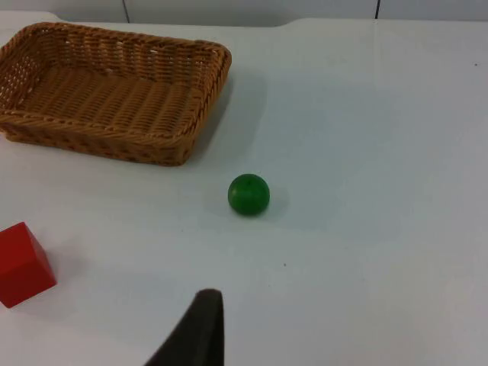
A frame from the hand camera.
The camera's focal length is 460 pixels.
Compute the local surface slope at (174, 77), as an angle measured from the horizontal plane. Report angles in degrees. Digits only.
68
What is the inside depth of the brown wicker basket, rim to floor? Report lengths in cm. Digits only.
4.9
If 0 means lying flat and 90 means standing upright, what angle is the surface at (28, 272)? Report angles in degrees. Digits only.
87
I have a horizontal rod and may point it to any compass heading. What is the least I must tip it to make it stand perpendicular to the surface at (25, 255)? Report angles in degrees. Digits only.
83
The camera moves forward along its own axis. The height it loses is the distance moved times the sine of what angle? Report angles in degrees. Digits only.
48
